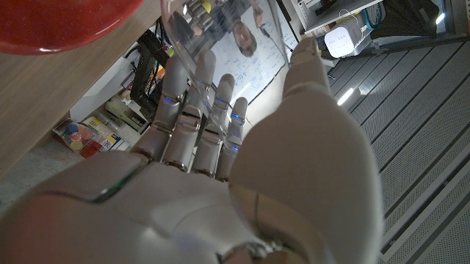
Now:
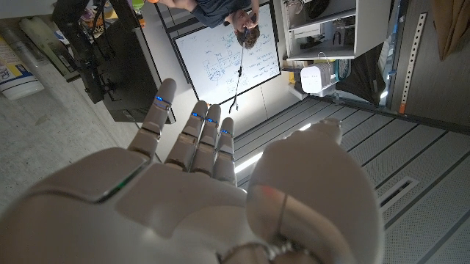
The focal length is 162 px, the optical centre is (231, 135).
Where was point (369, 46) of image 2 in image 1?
out of view
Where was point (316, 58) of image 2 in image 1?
[338, 18]
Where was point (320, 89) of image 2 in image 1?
[353, 47]
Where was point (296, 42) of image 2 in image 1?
[309, 11]
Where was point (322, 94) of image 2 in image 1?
[356, 51]
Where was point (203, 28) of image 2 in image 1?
[215, 43]
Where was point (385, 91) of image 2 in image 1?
[441, 14]
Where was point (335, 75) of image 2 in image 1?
[367, 26]
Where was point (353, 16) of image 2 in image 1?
out of view
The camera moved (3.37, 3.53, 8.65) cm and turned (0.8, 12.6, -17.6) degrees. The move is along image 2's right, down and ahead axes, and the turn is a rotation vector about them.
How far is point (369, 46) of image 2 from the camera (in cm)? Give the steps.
Same point in image 1: out of view, so can't triangulate
Depth by eye: about 152.7 cm
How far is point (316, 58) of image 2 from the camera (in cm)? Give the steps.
Same point in image 1: (338, 18)
Lens distortion: small, but non-square pixels can throw off triangulation
Depth by eye: about 182.8 cm
